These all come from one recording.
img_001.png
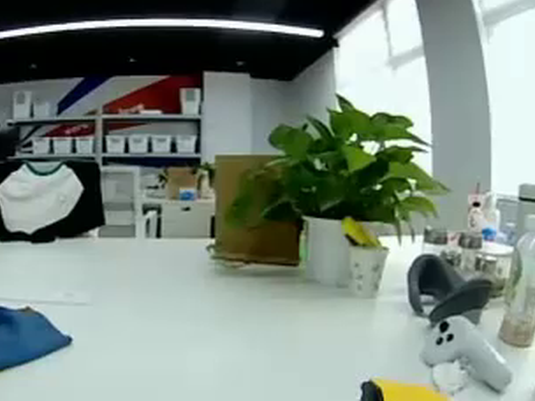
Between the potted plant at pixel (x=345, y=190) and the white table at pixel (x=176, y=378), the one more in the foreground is the white table.
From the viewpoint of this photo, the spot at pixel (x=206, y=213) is 2.99 metres away.
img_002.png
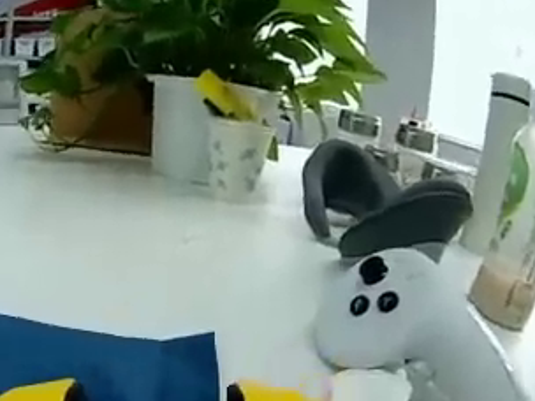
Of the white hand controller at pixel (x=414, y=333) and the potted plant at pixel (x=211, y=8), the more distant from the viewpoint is the potted plant.
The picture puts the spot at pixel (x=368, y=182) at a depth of 0.36 metres.
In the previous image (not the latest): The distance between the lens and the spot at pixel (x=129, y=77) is 5.02 metres.
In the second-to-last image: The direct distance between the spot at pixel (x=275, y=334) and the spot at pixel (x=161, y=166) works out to 4.72 metres.
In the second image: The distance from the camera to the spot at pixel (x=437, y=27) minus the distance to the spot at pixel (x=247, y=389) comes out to 1.74 metres.
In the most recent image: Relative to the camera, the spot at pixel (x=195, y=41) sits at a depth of 0.40 metres.
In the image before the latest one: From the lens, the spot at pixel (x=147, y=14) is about 3.55 metres away.
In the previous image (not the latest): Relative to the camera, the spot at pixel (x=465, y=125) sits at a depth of 2.25 metres.
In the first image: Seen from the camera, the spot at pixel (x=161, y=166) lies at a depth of 4.91 metres.
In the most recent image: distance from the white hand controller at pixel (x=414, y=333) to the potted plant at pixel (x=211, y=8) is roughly 0.37 metres
